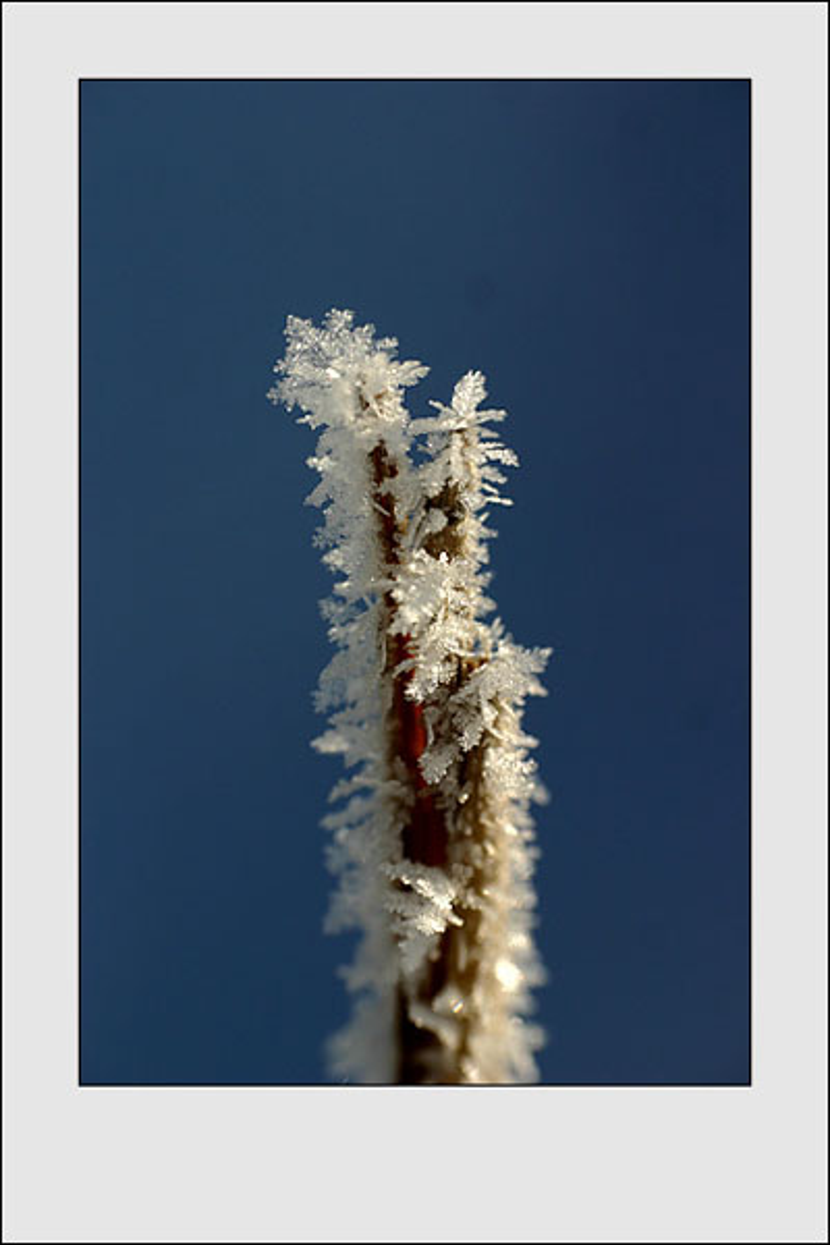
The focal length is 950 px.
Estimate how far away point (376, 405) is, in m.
0.049
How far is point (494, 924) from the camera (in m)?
0.054
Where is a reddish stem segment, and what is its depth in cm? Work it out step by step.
Position in the image: (401, 702)
Endpoints: (380, 445), (426, 864)
Size in the image = sqrt((426 - 380)^2 + (864 - 445)^2) = 422 px
Real size: about 2.3 cm
Distance from the camera = focal length * real size / size in the image = 950 * 2.3 / 422 = 5.2 cm
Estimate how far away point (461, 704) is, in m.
0.050
